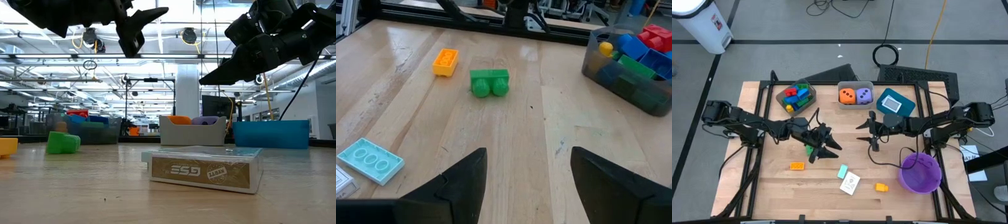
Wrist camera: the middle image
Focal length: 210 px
Question: What is the Euclidean distance from the gripper fingertips to the green block seen at (489, 82) (inches)?
Answer: 9.9 inches

Question: Is the target, the teal block seen at (370, 160), left or right of where the fingers are?
Answer: Left

Question: Check the distance from my fingertips to the orange block seen at (445, 62). In inches, please.
Answer: 12.6 inches

